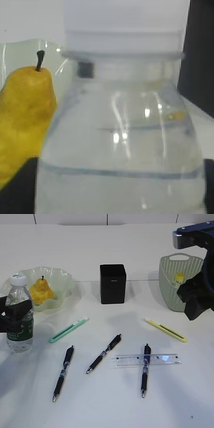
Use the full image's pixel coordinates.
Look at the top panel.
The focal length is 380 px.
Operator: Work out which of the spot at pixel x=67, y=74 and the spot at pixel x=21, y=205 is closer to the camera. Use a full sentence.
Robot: Comparing the spot at pixel x=67, y=74 and the spot at pixel x=21, y=205, the smaller distance from the camera belongs to the spot at pixel x=21, y=205.
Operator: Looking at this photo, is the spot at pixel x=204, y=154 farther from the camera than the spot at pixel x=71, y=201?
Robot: Yes.
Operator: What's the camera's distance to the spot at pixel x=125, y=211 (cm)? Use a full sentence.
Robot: Measured from the camera, the spot at pixel x=125, y=211 is 9.8 centimetres away.
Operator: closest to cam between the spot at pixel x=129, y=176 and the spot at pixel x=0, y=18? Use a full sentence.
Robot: Measured from the camera, the closer of the spot at pixel x=129, y=176 and the spot at pixel x=0, y=18 is the spot at pixel x=129, y=176.
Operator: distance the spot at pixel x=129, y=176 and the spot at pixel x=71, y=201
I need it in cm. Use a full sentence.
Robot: The Euclidean distance from the spot at pixel x=129, y=176 to the spot at pixel x=71, y=201 measures 1.6 centimetres.
